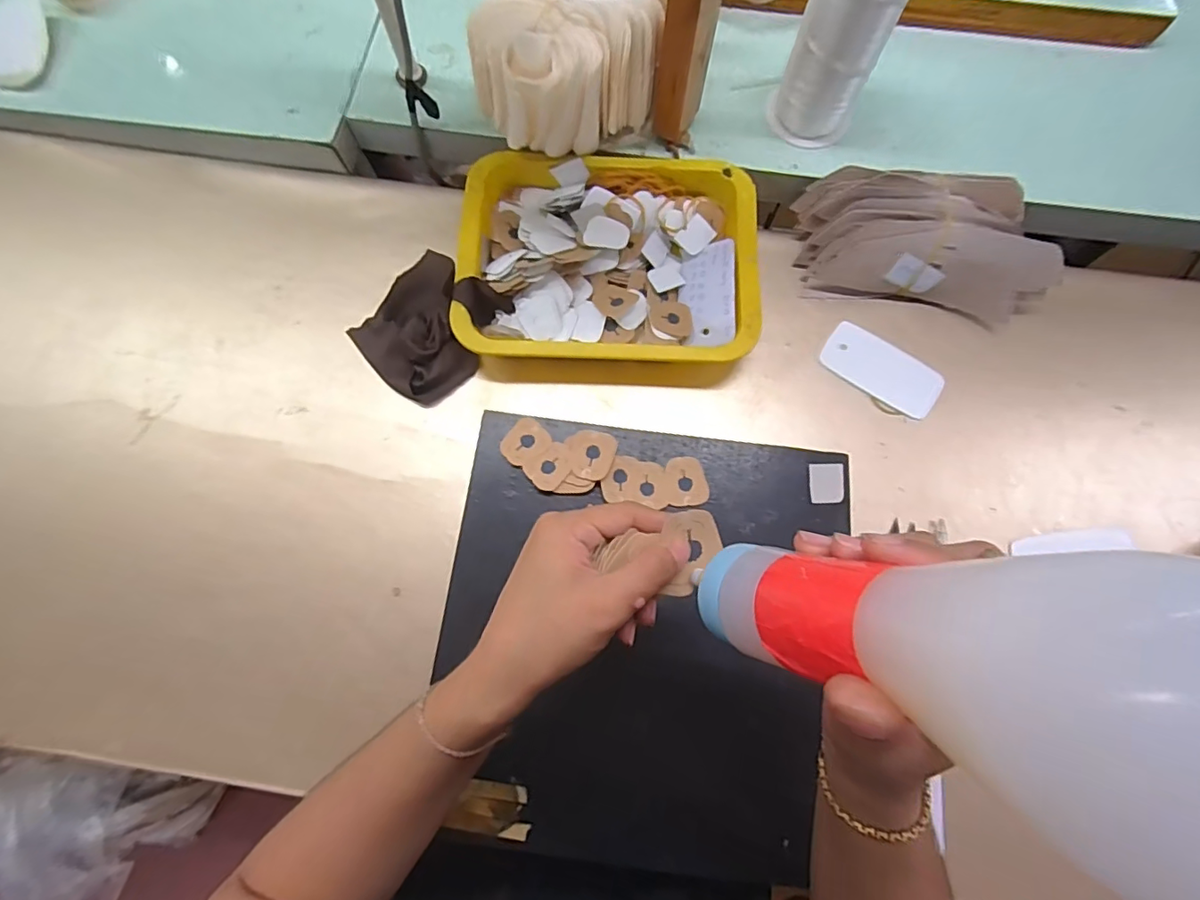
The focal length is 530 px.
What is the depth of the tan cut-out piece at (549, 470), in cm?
42.0
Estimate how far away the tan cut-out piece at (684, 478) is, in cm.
42.1
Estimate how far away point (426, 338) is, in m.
0.436
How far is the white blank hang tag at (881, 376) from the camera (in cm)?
47.4
